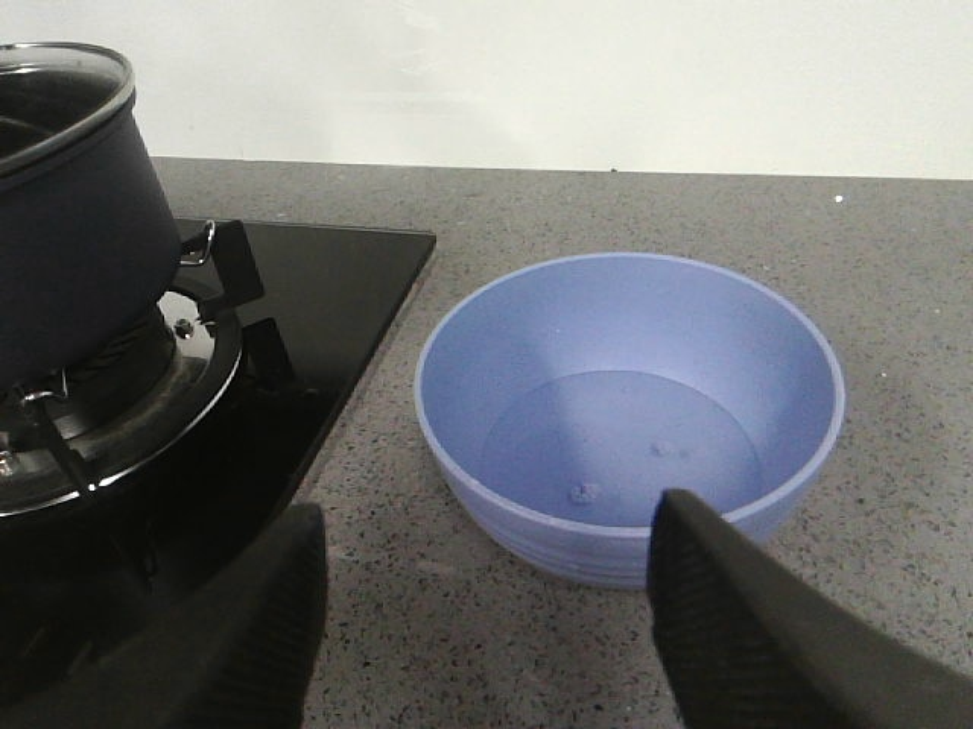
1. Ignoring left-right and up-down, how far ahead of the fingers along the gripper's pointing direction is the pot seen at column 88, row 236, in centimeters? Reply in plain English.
The forward offset of the pot seen at column 88, row 236 from the gripper's fingertips along the gripper's axis is 19.6 cm.
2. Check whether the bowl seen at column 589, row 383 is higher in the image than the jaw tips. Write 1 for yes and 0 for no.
1.
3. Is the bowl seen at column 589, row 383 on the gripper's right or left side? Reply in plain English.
The bowl seen at column 589, row 383 lies to the gripper's right.
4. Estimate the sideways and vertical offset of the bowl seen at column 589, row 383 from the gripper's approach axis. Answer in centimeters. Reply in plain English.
The sideways and vertical offset from the gripper's axis to the bowl seen at column 589, row 383 is 4.6 cm to the right and 6.2 cm down.
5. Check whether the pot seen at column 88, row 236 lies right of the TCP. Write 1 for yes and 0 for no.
0
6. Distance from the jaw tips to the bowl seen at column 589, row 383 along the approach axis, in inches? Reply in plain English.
In the pointing direction, the distance still to close between the jaws and the bowl seen at column 589, row 383 is 8.3 in.
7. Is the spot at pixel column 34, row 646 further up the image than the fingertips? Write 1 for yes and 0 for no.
0.
